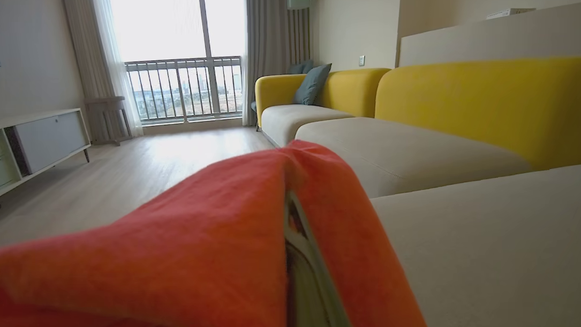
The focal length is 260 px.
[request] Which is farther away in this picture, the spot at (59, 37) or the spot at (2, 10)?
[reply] the spot at (59, 37)
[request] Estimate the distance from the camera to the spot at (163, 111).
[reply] roughly 3.63 m
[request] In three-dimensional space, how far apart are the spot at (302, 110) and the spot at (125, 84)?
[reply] roughly 2.48 m
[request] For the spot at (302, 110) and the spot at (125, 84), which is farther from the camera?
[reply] the spot at (125, 84)
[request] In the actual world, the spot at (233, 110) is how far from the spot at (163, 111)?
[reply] roughly 1.01 m
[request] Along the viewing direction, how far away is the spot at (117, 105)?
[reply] roughly 3.04 m
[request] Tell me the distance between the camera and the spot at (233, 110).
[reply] roughly 3.95 m
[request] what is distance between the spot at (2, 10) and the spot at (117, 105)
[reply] roughly 1.34 m
